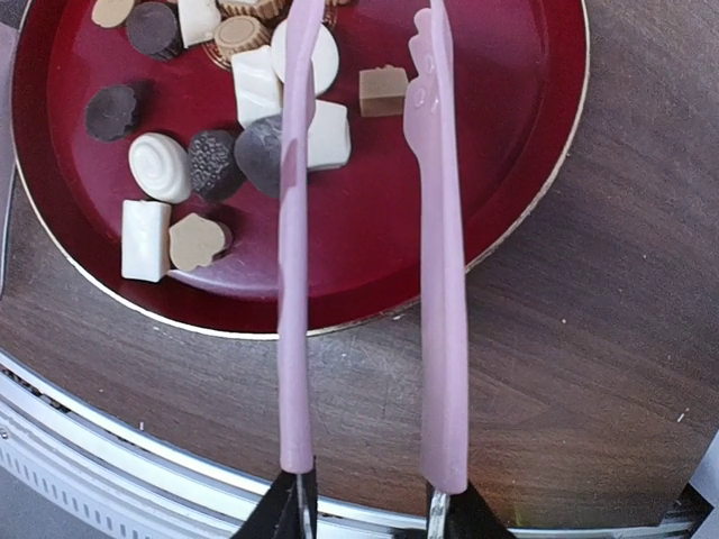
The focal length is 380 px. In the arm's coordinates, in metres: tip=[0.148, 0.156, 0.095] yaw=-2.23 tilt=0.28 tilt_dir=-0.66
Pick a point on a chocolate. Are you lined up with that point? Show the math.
Chocolate: at (114, 109)
Going straight down, the gripper lands at: (370, 354)
Offset right in the picture ≈ -0.116 m
Offset up in the picture ≈ 0.123 m
Picture right, in the arm's axes = (cos(yaw), sin(yaw)) = (cos(-2.23), sin(-2.23)) = (-0.612, -0.790)
Picture up, in the arm's axes = (-sin(yaw), cos(yaw)) = (0.790, -0.612)
Move = offset right × picture right + offset up × picture up = -0.116 × (-0.612, -0.790) + 0.123 × (0.790, -0.612) = (0.168, 0.016) m
Goal = tip + move = (0.148, 0.156) + (0.168, 0.016) = (0.316, 0.172) m
Length of the move = √(0.168² + 0.016²) = 0.169 m
Lined up (within 0.02 m)? 0.169 ≥ 0.02, so no
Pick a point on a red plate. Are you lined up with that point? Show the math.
Red plate: at (520, 49)
Going straight down, the gripper lands at: (370, 354)
Offset right in the picture ≈ 0.078 m
Offset up in the picture ≈ 0.149 m
Picture right, in the arm's axes = (cos(yaw), sin(yaw)) = (cos(-2.23), sin(-2.23)) = (-0.612, -0.790)
Picture up, in the arm's axes = (-sin(yaw), cos(yaw)) = (0.790, -0.612)
Move = offset right × picture right + offset up × picture up = 0.078 × (-0.612, -0.790) + 0.149 × (0.790, -0.612) = (0.070, -0.153) m
Goal = tip + move = (0.148, 0.156) + (0.070, -0.153) = (0.218, 0.003) m
Length of the move = √(0.070² + (-0.153)²) = 0.168 m
Lined up (within 0.02 m)? 0.168 ≥ 0.02, so no
